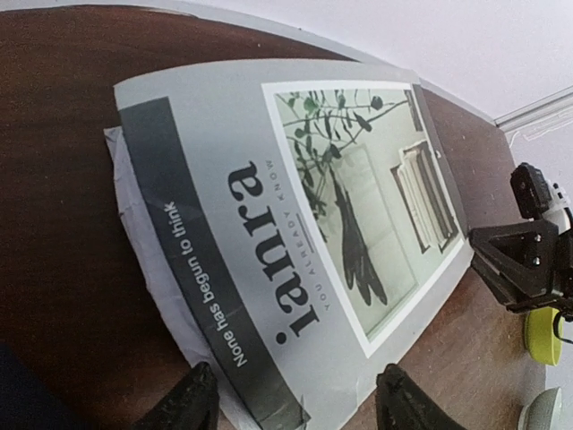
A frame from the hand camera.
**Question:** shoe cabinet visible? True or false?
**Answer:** false

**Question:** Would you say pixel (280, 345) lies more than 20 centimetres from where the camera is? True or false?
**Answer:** false

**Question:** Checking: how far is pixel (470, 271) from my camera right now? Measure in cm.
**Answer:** 26.1

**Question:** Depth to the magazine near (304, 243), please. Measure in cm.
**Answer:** 12.3

